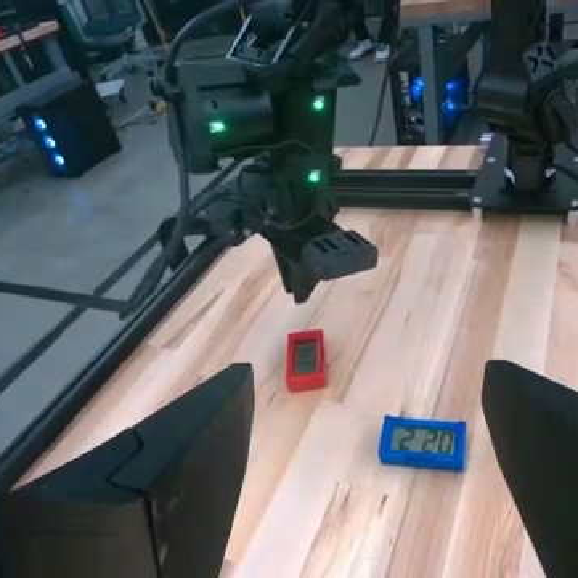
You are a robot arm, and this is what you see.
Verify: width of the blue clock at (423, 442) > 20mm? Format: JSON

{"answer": true}

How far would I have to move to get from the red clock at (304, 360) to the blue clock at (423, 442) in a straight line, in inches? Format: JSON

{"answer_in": 5.6}

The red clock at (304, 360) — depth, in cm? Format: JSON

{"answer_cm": 48.8}

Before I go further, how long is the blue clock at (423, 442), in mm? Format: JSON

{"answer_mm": 62}

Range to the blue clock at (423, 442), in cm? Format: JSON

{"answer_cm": 39.2}

